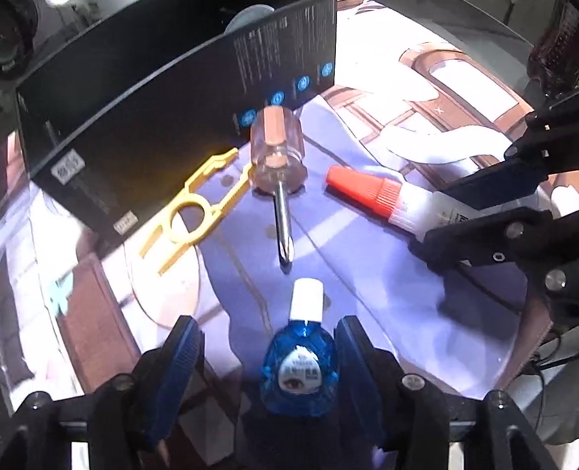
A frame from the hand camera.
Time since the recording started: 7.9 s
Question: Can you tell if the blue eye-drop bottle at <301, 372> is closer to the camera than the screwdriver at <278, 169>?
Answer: Yep.

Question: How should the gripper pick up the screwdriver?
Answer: Grip it around its thick handle rather than the thin metal shaft, and keep the tip pointed away from people.

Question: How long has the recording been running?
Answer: 7.9 seconds

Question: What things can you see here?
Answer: There is a black box, a pair of scissors, a screwdriver, a small blue bottle with a white cap, and a white tube with a red cap, all on a patterned cloth or mat.

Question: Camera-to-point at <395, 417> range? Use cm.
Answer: Somewhere near 6.5 centimetres.

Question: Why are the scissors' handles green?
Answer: They aren't green; the scissors' handles are yellow.

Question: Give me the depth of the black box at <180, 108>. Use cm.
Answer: Its depth is about 12.0 centimetres.

